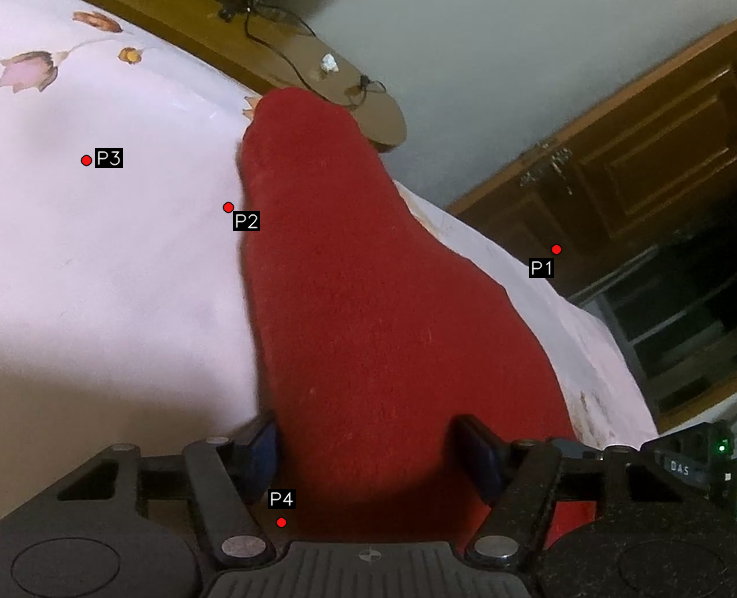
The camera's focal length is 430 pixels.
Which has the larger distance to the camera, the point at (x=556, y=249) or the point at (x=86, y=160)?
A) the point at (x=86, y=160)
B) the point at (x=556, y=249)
B
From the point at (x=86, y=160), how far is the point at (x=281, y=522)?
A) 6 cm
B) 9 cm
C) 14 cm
C
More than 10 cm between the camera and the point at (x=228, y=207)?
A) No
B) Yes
B
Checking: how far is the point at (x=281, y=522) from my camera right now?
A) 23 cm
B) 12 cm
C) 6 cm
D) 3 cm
B
